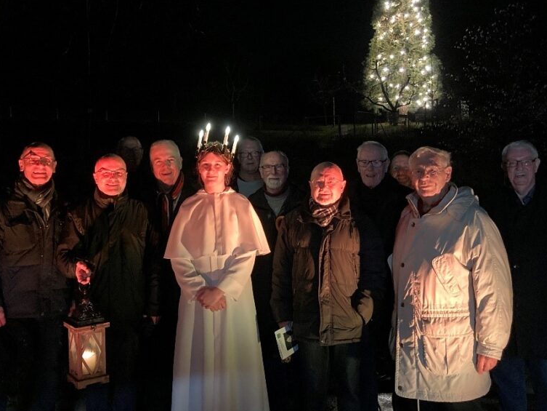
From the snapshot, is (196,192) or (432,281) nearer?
(432,281)

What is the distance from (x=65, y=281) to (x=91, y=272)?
0.41 m

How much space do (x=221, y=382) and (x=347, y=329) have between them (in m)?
1.06

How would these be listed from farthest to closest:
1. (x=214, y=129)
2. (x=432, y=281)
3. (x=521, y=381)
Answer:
1. (x=214, y=129)
2. (x=521, y=381)
3. (x=432, y=281)

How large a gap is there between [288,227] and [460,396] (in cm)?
171

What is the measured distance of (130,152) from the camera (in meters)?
6.63

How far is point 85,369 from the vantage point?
417cm

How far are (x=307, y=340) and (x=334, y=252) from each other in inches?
27.9

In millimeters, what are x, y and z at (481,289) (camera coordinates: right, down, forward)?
(1372, 550, 3917)

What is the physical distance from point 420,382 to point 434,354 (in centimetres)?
23

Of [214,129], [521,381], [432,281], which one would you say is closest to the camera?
[432,281]

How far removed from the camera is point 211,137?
21.5 meters

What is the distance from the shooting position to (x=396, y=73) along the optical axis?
31515 mm

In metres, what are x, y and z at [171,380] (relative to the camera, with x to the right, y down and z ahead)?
(-0.96, 1.65, 5.45)

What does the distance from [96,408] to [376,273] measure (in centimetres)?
246

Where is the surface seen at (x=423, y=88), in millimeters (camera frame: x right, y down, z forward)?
(8098, -6325, 31317)

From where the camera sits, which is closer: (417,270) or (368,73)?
(417,270)

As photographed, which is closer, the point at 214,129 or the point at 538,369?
the point at 538,369

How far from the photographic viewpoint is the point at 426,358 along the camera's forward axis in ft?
13.3

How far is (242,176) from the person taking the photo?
614 centimetres

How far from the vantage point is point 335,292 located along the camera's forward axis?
172 inches

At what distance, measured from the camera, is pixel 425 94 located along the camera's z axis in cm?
3129

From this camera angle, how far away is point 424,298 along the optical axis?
4038 mm
